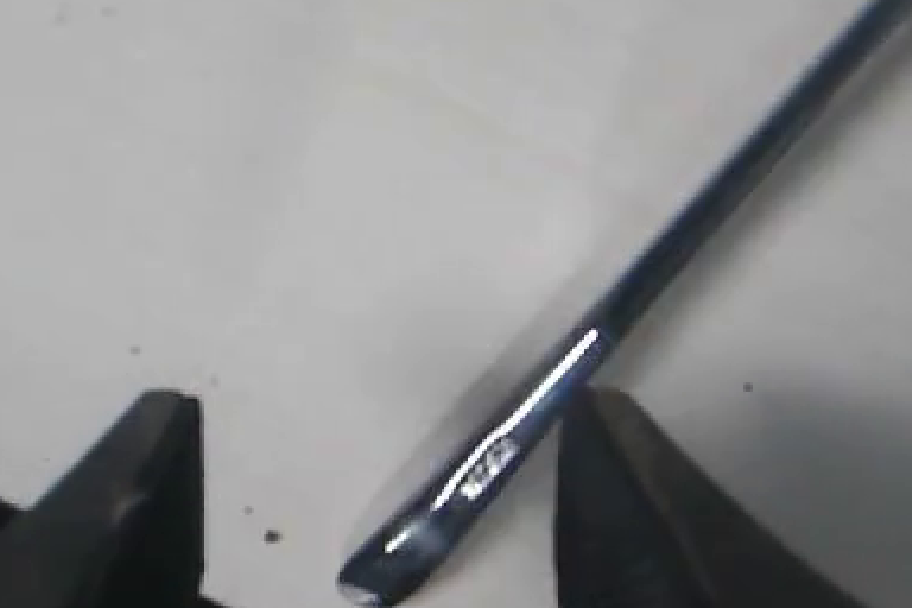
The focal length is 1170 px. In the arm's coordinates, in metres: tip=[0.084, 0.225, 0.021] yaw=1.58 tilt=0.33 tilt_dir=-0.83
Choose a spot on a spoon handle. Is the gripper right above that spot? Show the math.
Spoon handle: pixel (678, 248)
Spot straight below the gripper: (444, 289)
Error right in the image ≈ 0.027 m
Error up in the image ≈ 0.013 m
Image right, in the arm's axes = (cos(yaw), sin(yaw)) = (cos(1.58), sin(1.58)) = (-0.009, 1.000)
Image up, in the arm's axes = (-sin(yaw), cos(yaw)) = (-1.000, -0.009)
Move = error right * image right + error up * image up = 0.027 * (-0.009, 1.000) + 0.013 * (-1.000, -0.009) = (-0.013, 0.027) m
Goal = tip + move = (0.084, 0.225) + (-0.013, 0.027) = (0.071, 0.252) m
Distance to move = sqrt((-0.013)^2 + 0.027^2) = 0.030 m
Lined up (within 0.02 m)? 0.030 >= 0.02, so no
